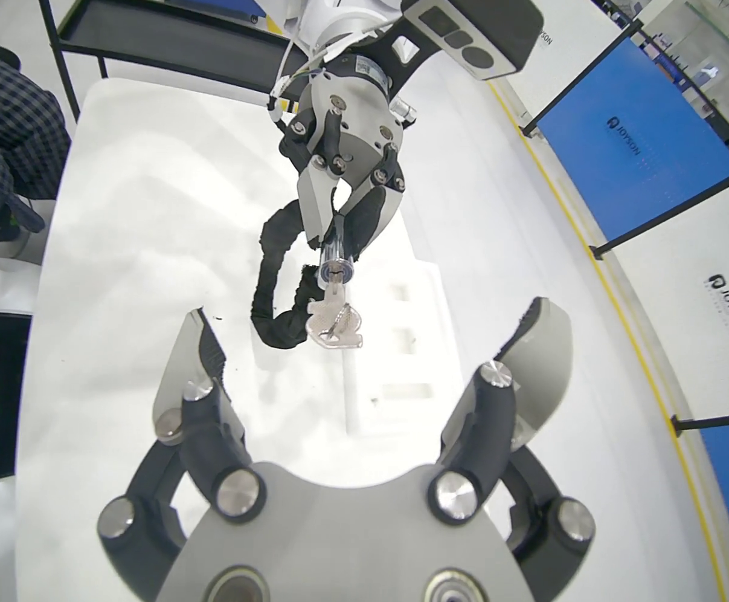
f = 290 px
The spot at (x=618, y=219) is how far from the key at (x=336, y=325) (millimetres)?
3002

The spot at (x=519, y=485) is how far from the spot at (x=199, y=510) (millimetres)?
389

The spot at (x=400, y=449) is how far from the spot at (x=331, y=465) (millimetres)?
113

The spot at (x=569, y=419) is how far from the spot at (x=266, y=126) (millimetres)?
1914

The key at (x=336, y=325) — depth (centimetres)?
14.5

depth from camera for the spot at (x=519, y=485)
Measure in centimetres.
8.0

